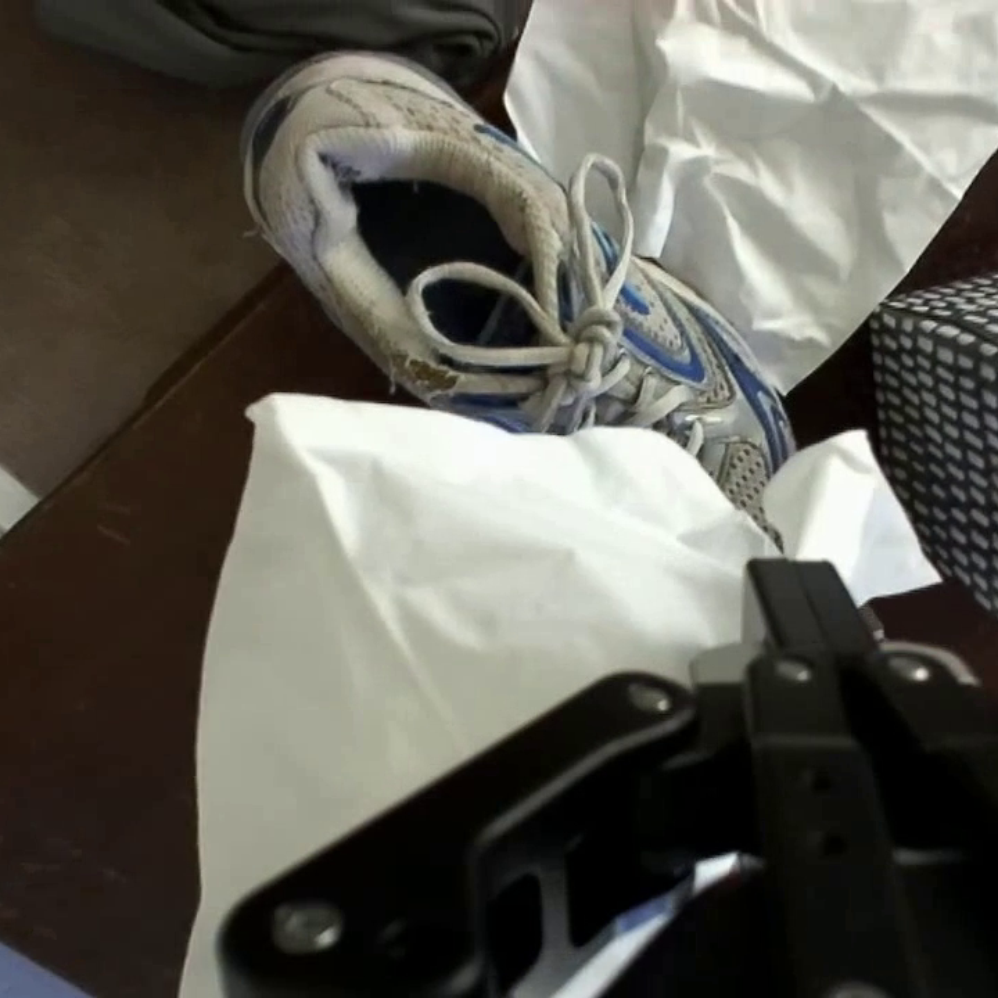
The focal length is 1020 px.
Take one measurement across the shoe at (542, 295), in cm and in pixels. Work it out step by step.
True size ≈ 22.3 cm
Edge pixels: (242, 146), (786, 416)
Size in the image = √((786 − 242)² + (416 − 146)²) = 607 px
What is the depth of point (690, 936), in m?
0.087
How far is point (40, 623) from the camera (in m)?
0.439
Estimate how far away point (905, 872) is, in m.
0.094
